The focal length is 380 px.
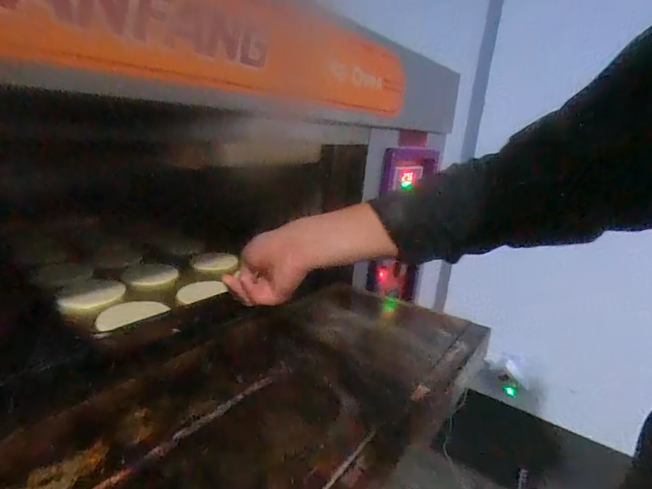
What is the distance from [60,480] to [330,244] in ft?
1.089

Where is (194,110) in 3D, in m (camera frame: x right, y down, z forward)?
(-0.181, -0.183, 0.506)

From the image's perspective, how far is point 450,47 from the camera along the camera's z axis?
2.175 ft

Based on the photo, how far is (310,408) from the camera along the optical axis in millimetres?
381

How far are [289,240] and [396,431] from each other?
0.763 feet

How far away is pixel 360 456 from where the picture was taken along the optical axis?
329 mm

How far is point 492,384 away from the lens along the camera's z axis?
123.9 cm

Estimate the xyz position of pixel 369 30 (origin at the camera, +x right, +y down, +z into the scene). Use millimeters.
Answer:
(51, -258, 465)

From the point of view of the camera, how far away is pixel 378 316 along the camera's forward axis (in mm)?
599

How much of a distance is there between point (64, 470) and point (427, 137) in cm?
73.2

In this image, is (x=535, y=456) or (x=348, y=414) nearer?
(x=348, y=414)

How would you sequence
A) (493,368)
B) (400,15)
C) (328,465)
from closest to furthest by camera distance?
1. (328,465)
2. (400,15)
3. (493,368)

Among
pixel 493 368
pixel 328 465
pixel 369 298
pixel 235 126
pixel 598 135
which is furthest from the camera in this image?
pixel 493 368

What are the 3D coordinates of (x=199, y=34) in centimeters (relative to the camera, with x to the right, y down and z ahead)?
(-12.3, -20.2, 35.7)

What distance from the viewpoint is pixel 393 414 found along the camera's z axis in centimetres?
38.7

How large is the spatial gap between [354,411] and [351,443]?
4.1cm

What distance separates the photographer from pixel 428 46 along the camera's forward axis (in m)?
0.615

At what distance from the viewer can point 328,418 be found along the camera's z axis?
372 millimetres

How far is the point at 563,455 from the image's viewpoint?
4.144 feet

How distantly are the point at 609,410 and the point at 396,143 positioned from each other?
884 millimetres

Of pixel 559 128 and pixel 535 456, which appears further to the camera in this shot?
pixel 535 456

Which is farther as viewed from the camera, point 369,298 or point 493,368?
point 493,368

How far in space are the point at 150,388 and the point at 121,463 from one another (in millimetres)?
97
